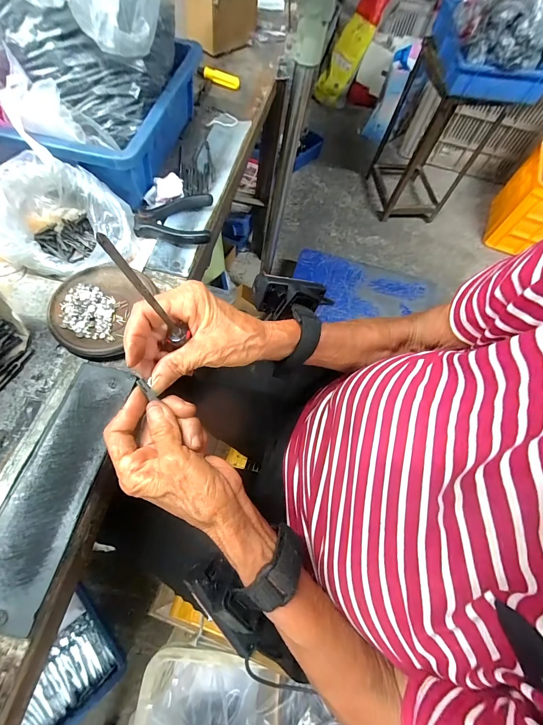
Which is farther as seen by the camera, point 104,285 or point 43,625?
point 104,285

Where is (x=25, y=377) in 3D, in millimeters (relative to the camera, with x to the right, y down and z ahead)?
(-247, 18, 276)

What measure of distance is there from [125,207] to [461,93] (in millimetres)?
1151

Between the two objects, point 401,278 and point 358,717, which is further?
point 401,278

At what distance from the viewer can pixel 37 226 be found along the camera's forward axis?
372 mm

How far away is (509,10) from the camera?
101.7 cm

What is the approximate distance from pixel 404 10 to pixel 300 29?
175.6 centimetres

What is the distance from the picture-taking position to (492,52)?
1032 mm

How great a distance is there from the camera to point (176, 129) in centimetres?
50.3

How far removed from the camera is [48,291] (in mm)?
332

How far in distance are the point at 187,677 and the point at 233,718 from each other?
0.421 ft

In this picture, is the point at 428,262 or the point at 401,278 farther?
the point at 428,262

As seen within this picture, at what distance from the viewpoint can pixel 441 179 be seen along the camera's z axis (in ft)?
5.845

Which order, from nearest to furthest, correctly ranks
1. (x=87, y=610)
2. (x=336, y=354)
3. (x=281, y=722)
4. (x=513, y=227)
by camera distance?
(x=336, y=354)
(x=281, y=722)
(x=87, y=610)
(x=513, y=227)

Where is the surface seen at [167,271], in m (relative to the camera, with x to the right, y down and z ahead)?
(-0.128, -0.101, 0.369)

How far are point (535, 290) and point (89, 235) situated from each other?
0.427 m

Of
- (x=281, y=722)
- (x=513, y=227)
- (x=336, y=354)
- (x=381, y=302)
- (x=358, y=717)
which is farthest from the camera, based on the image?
(x=513, y=227)

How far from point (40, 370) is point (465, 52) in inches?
54.35

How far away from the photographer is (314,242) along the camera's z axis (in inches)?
56.91

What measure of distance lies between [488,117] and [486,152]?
0.124 metres

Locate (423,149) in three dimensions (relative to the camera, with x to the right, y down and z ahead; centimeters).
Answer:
(63.6, -90.3, 160.5)

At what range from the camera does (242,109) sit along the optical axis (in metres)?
0.581

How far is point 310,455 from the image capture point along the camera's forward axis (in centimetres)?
30.3
